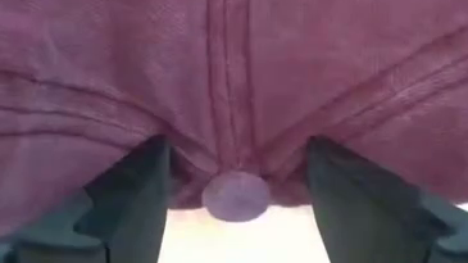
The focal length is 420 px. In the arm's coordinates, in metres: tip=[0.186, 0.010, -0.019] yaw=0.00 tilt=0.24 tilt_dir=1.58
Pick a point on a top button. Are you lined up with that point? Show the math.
Top button: pixel (236, 195)
Spot straight below the gripper: (243, 160)
Offset right in the picture ≈ -0.002 m
Offset up in the picture ≈ -0.009 m
Picture right, in the arm's axes = (cos(yaw), sin(yaw)) = (cos(0.00), sin(0.00)) = (1.000, 0.000)
Picture up, in the arm's axes = (-sin(yaw), cos(yaw)) = (0.000, 1.000)
Move = offset right · picture right + offset up · picture up = -0.002 · (1.000, 0.000) + (-0.009) · (0.000, 1.000) = (-0.002, -0.009) m
New position = tip + move = (0.186, 0.010) + (-0.002, -0.009) = (0.184, 0.001) m
Length of the move = √((-0.002)² + (-0.009)²) = 0.009 m
Lined up (within 0.02 m)? 0.009 < 0.02, so yes
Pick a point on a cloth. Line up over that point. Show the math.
Cloth: pixel (51, 109)
Spot straight below the gripper: (243, 160)
Offset right in the picture ≈ -0.051 m
Offset up in the picture ≈ 0.014 m
Picture right, in the arm's axes = (cos(yaw), sin(yaw)) = (cos(0.00), sin(0.00)) = (1.000, 0.000)
Picture up, in the arm's axes = (-sin(yaw), cos(yaw)) = (0.000, 1.000)
Move = offset right · picture right + offset up · picture up = -0.051 · (1.000, 0.000) + 0.014 · (0.000, 1.000) = (-0.051, 0.014) m
New position = tip + move = (0.186, 0.010) + (-0.051, 0.014) = (0.135, 0.024) m
Length of the move = √((-0.051)² + 0.014²) = 0.053 m
Lined up already (within 0.02 m)? 0.053 ≥ 0.02, so no
